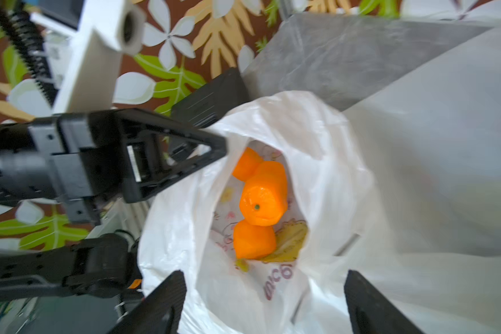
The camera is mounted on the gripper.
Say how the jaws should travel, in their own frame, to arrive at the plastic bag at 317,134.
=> Right by 1.9 inches, then up by 1.5 inches, then forward by 4.4 inches.
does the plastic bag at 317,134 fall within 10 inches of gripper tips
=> Yes.
